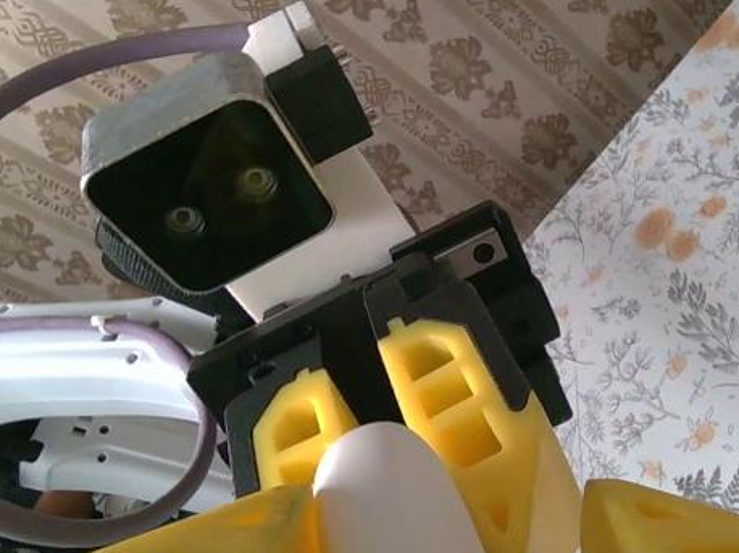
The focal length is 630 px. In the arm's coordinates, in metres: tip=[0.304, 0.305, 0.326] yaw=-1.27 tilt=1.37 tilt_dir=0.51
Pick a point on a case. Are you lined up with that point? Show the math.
Case: at (400, 545)
Spot straight below the gripper: (453, 510)
Error right in the picture ~ 0.000 m
Error up in the picture ~ -0.008 m
Picture right, in the arm's axes = (cos(yaw), sin(yaw)) = (cos(-1.27), sin(-1.27)) = (0.296, -0.955)
Picture up, in the arm's axes = (-sin(yaw), cos(yaw)) = (0.955, 0.296)
Move = error right * picture right + error up * picture up = 0.000 * (0.296, -0.955) + (-0.008) * (0.955, 0.296) = (-0.008, -0.002) m
New position = tip + move = (0.304, 0.305) + (-0.008, -0.002) = (0.296, 0.303) m
Distance to move = sqrt((-0.008)**2 + (-0.002)**2) = 0.008 m
Lined up (within 0.02 m)? 0.008 < 0.02, so yes
